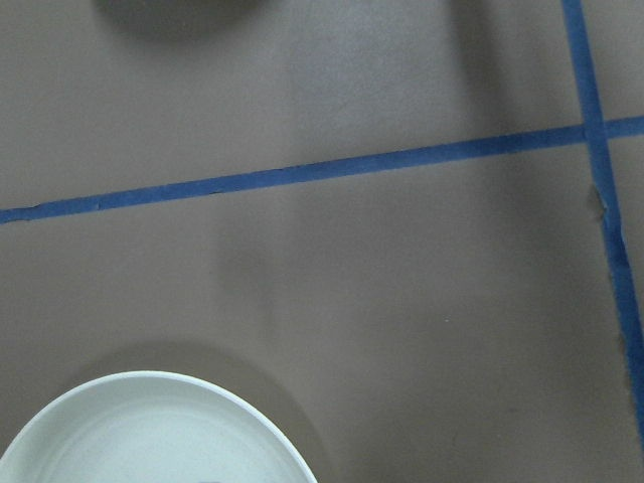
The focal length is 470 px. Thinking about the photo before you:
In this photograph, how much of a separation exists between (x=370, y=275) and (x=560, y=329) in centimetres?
10.1

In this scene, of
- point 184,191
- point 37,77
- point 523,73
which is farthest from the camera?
point 37,77

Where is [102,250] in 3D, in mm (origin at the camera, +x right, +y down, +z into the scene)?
(-135, 6, 284)

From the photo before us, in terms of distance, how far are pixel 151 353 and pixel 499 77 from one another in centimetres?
25.3

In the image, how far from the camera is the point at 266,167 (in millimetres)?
272

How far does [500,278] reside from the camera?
0.808 feet

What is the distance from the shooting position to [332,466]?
25.1 centimetres

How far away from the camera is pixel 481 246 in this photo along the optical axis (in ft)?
0.818

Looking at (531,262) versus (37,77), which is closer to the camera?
(531,262)

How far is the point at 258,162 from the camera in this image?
27.3 centimetres

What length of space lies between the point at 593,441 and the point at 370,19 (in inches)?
10.09

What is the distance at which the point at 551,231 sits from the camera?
244mm

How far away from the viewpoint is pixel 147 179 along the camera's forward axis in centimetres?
28.3

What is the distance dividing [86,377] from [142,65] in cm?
19.5

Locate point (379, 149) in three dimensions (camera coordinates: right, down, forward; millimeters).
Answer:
(32, -51, 263)

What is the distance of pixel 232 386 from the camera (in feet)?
0.868

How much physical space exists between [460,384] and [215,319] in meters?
0.140

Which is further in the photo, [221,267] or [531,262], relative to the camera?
[221,267]

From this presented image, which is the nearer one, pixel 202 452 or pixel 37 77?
pixel 202 452

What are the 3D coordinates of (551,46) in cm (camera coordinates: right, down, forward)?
(12.5, -10.5, 25.3)

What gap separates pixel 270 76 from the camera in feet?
0.909

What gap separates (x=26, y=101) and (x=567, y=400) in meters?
0.367

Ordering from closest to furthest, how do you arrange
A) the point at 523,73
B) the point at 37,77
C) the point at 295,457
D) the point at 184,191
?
the point at 295,457, the point at 523,73, the point at 184,191, the point at 37,77
